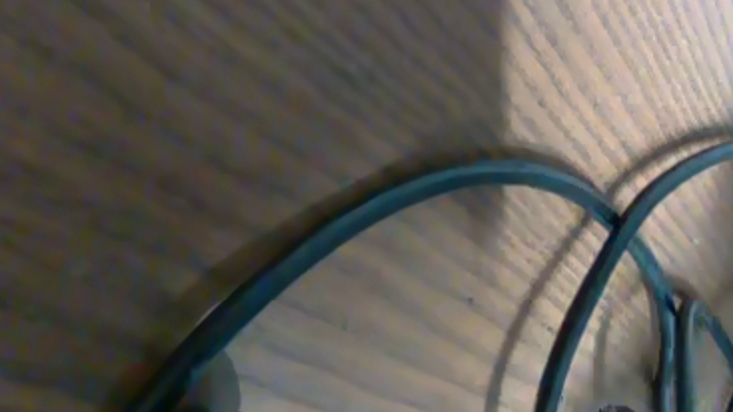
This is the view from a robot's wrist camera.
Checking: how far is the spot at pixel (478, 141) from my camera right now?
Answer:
4.4 in
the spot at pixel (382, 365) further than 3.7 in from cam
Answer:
yep
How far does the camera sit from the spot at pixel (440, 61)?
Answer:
4.0 in
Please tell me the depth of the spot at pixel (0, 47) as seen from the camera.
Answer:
2.6 in
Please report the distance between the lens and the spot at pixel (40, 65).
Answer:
2.7 in
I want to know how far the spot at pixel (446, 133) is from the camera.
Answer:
4.2 in
